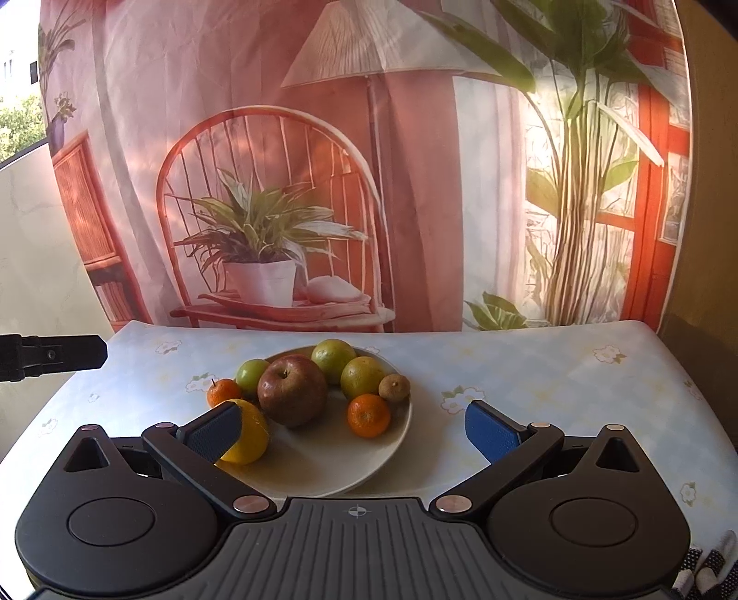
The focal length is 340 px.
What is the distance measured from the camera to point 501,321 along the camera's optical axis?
0.524 meters

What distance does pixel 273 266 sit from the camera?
1.779 ft

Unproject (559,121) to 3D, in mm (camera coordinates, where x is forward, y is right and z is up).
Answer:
(334, 270, 263)

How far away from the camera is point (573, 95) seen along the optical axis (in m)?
0.306

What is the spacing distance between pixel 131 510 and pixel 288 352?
1.103 ft

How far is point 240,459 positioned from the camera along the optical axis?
26.1 centimetres

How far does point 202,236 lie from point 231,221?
74mm

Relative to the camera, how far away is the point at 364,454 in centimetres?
27.8

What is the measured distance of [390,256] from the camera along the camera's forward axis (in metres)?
0.499

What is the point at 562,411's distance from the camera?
27.9 cm

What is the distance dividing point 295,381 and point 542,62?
480mm

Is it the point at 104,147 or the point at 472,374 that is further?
the point at 104,147

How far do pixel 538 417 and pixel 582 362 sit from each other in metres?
0.109

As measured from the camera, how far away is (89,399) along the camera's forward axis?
39.0 cm

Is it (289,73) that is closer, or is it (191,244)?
(289,73)

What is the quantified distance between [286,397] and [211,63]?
18.73 inches

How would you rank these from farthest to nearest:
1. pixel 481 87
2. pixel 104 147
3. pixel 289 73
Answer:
pixel 104 147 → pixel 289 73 → pixel 481 87

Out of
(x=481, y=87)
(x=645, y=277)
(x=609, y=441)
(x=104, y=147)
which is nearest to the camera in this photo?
(x=609, y=441)

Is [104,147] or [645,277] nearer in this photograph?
[645,277]

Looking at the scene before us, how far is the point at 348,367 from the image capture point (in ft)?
1.066

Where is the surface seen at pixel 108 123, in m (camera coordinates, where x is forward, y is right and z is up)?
(0.437, -0.453, 0.370)

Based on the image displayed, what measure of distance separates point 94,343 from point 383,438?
0.772 ft

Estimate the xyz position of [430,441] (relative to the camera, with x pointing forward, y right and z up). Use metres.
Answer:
(0.286, 0.068, -0.104)
